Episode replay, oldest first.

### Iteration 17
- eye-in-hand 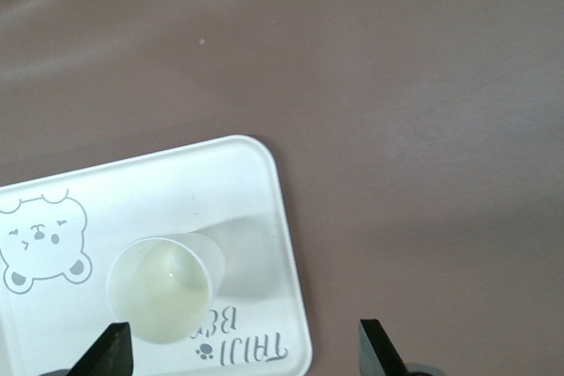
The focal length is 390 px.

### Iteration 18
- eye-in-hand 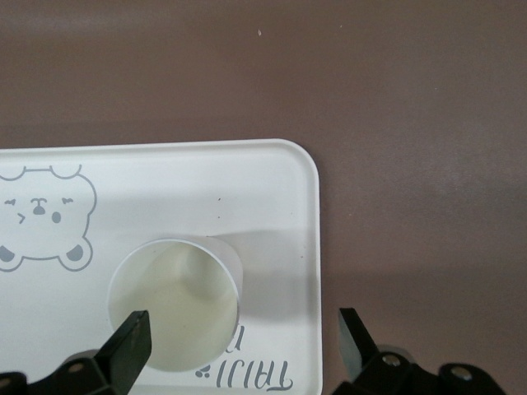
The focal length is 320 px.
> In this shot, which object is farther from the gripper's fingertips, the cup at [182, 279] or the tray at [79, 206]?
the tray
